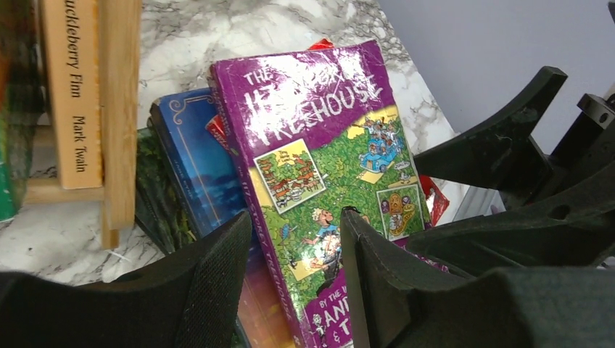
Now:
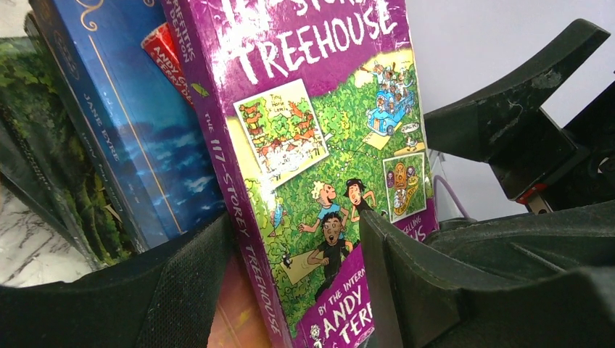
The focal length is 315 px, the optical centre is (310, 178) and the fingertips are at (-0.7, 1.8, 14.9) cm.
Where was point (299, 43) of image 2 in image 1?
[300, 114]
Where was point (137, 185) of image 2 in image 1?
[202, 213]
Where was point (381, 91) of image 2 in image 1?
[372, 139]
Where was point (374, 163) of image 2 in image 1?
[368, 194]
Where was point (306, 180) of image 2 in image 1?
[307, 207]
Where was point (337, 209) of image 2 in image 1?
[334, 229]
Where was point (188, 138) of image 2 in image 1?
[234, 182]
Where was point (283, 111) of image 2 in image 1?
[288, 161]
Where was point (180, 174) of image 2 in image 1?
[229, 206]
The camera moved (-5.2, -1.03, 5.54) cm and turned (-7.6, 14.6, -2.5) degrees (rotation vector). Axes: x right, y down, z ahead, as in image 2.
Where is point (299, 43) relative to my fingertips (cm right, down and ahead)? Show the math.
Same point in image 1: (300, 114)
Lens distortion: small
Corrected for the turn = (300, 114) rotated by (7.6, -14.6, 2.5) degrees = (219, 63)
Disparity in x = 219 - 299 = -80 px
Pixels from centre = 219 - 310 = -91 px
Depth = (focal length * move right - pixels from centre * move ahead) / disparity = (315 * (-5.2) - (-91) * 5.54) / (-80) = (-1638 - (-504.14)) / (-80) = -1133.86 / (-80) = 14.2 cm
Right of the camera = (x - centre x) * depth / focal length = (299 - 310) * 14.2 / 315 = -0.5 cm
Down from the camera = (y - centre y) * depth / focal length = (43 - 178) * 14.2 / 315 = -6.1 cm
Offset = (right, down, depth) - fingertips = (-0.5, -6.1, 14.2) - (-0.7, 1.8, 14.9) = (0.2, -7.9, -0.7) cm
Between the fingers? no
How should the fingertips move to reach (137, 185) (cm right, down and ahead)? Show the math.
Same point in image 1: (202, 213)
Lens distortion: small
Corrected for the turn = (202, 213) rotated by (7.6, -14.6, 2.5) degrees = (101, 165)
Disparity in x = 101 - 137 = -36 px
Pixels from centre = 101 - 310 = -209 px
Depth = (focal length * move right - pixels from centre * move ahead) / disparity = (315 * (-5.2) - (-209) * 5.54) / (-36) = (-1638 - (-1157.86)) / (-36) = -480.14 / (-36) = 13.3 cm
Right of the camera = (x - centre x) * depth / focal length = (137 - 310) * 13.3 / 315 = -7.3 cm
Down from the camera = (y - centre y) * depth / focal length = (185 - 178) * 13.3 / 315 = 0.3 cm
Offset = (right, down, depth) - fingertips = (-7.3, 0.3, 13.3) - (-0.7, 1.8, 14.9) = (-6.6, -1.5, -1.6) cm
Between the fingers? no
